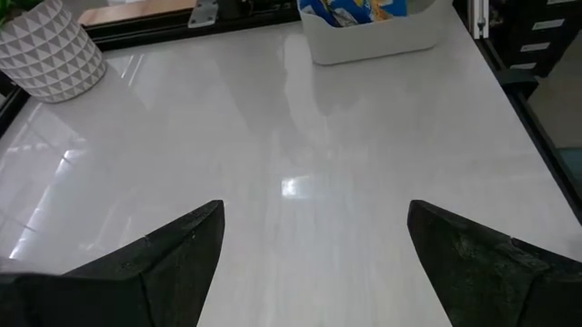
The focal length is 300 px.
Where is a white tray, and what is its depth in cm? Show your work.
Pixel: (401, 34)
Opposite edges: (307, 38), (444, 24)
Size in the image = √((444 - 307)² + (38 - 24)²) = 138 px
Real size ≈ 18.2 cm
Distance from the camera = focal length · real size / size in the image = 300 · 18.2 / 138 = 39.6 cm
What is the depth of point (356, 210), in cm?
29.2
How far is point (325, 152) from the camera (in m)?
0.338
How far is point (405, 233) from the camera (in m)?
0.270
